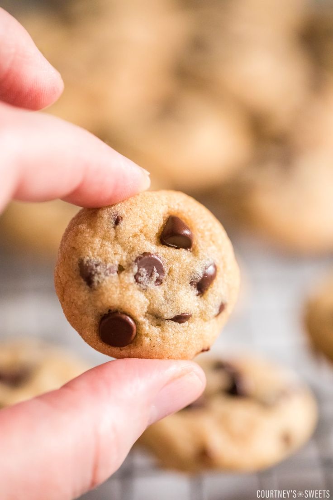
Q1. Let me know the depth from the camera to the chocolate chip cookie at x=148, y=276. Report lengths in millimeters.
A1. 140 mm

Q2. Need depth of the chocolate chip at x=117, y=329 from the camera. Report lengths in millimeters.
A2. 136 mm

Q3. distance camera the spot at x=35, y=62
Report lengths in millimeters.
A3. 145 mm

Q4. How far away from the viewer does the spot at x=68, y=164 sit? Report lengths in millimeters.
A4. 124 mm

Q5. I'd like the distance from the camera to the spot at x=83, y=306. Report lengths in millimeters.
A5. 139 mm

